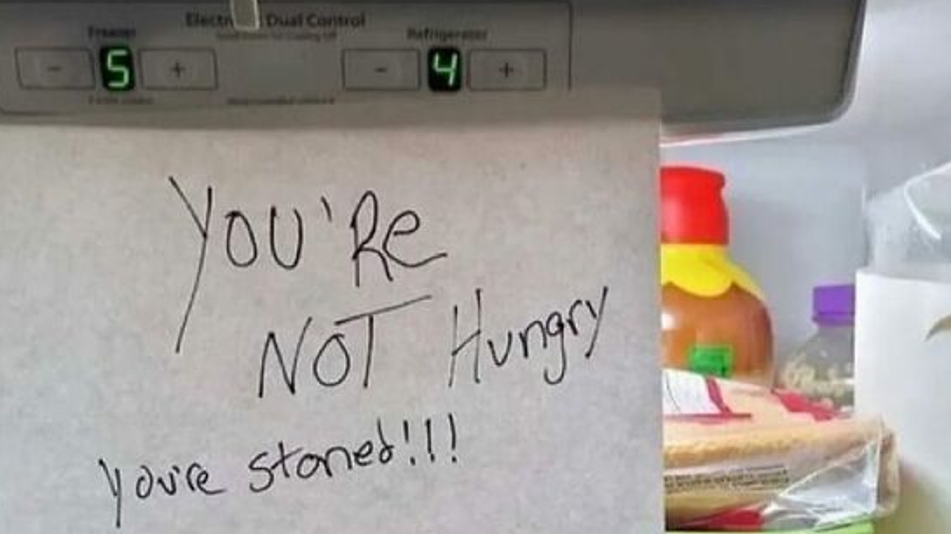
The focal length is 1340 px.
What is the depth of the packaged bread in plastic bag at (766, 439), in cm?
60.3
